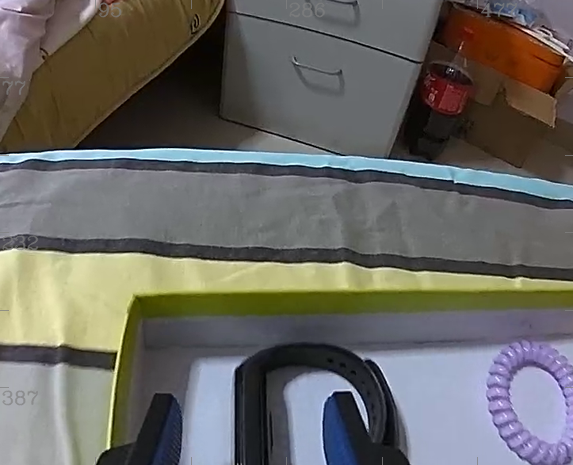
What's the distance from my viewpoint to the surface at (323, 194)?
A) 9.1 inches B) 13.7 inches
A)
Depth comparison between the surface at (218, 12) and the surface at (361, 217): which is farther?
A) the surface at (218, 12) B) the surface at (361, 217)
A)
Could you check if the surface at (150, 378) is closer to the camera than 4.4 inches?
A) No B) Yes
A)
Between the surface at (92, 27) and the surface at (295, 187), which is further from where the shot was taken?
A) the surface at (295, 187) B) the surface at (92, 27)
B)
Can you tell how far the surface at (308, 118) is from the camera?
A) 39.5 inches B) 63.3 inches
A)
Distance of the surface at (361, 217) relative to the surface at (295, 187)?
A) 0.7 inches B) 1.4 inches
B)
